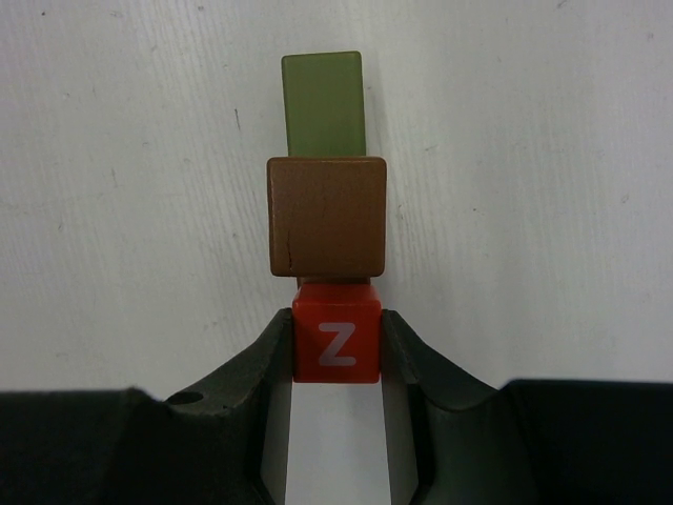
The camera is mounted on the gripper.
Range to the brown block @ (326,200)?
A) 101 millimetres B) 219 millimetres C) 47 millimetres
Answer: A)
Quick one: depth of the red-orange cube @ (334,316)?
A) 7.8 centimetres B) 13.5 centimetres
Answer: B)
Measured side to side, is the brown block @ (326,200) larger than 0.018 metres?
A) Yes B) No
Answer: A)
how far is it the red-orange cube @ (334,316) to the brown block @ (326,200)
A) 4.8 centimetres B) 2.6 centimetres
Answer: A)
